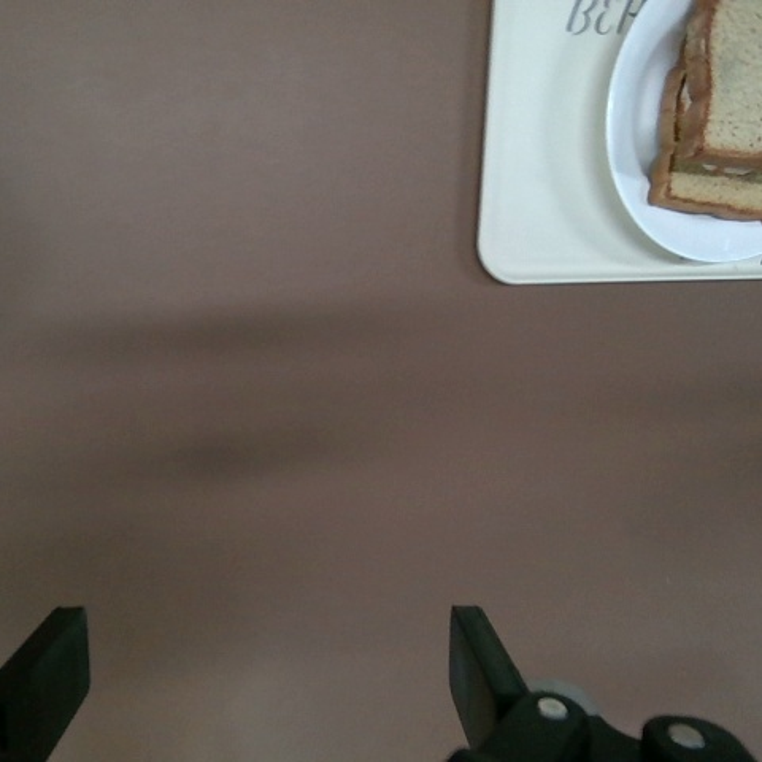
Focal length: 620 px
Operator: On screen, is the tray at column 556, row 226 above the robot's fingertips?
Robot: yes
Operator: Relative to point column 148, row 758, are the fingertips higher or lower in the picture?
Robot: higher
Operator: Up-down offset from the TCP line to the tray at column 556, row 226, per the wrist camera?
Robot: up 161 millimetres
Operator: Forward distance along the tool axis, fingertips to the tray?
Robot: 330 millimetres
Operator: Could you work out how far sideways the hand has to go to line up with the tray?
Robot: right 202 millimetres
